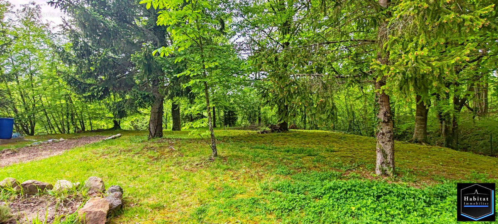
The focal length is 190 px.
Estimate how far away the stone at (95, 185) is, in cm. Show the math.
Edges: (85, 184), (104, 184)
Actual size ~ 34.6 cm
Apparent size = 104 - 85 = 19 px
Depth = focal length * actual size / apparent size = 190 * 34.6 / 19 = 346.0 cm
